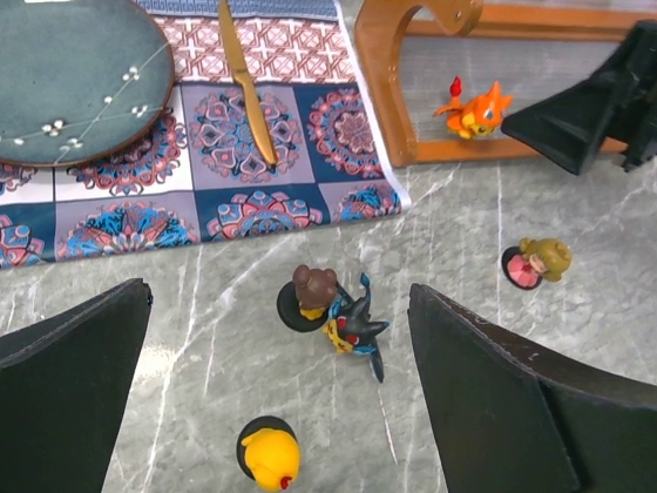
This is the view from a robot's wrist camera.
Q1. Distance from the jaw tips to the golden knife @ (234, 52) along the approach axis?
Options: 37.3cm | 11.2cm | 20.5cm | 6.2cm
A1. 37.3cm

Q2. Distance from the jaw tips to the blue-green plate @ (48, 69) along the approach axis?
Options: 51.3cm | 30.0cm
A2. 30.0cm

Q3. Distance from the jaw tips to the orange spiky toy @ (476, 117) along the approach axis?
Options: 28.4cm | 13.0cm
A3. 28.4cm

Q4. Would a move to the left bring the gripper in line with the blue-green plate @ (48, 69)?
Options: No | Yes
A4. Yes

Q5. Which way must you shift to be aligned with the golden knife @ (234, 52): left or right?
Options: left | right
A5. left

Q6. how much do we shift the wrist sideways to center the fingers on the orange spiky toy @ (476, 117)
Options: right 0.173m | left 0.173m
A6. right 0.173m

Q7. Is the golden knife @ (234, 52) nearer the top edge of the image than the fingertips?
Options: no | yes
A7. yes

